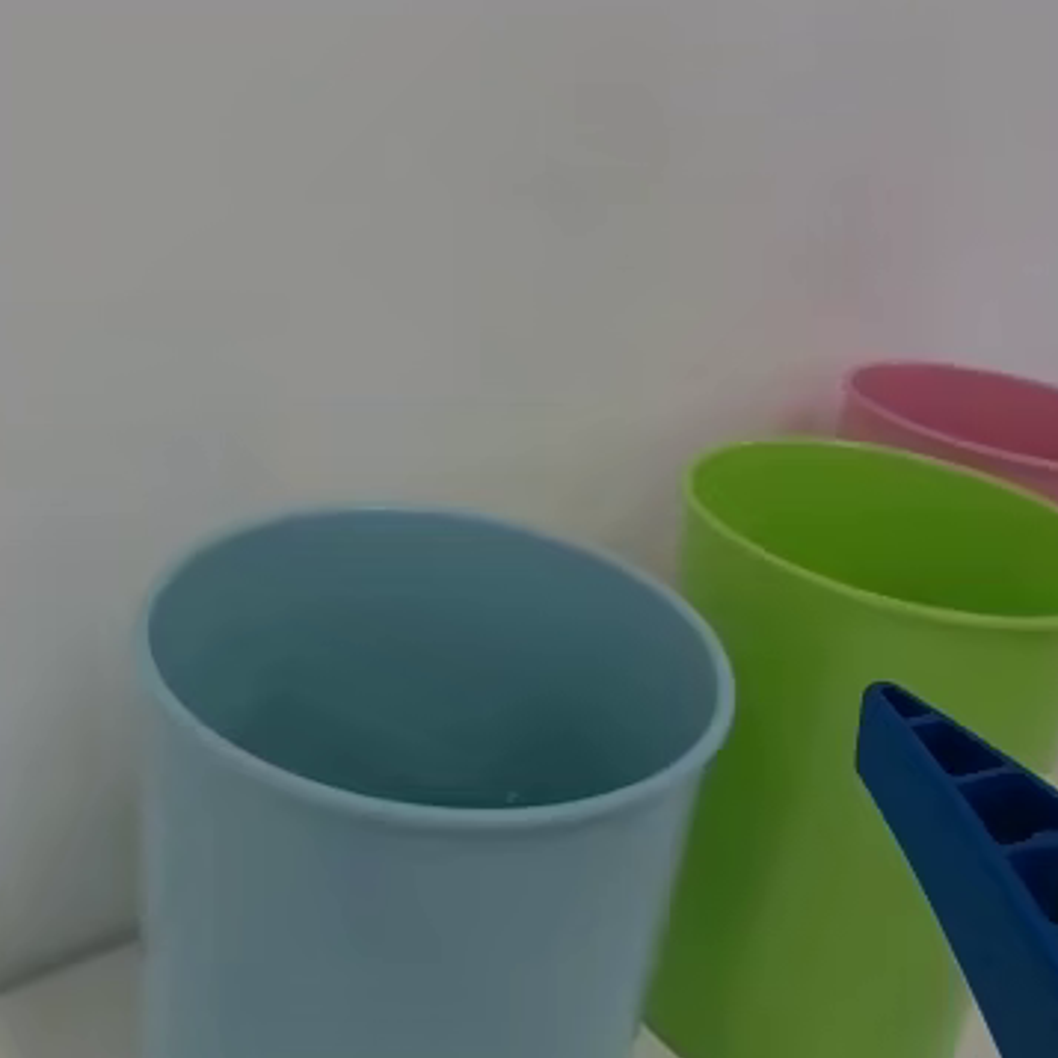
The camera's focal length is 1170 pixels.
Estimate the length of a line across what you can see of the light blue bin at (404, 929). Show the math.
Real size ≈ 13.8 cm
Opposite edges: (143, 926), (662, 926)
Size in the image = 662 - 143 = 519 px
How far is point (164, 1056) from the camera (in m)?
0.316
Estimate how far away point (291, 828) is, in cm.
25.7
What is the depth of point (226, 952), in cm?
27.9
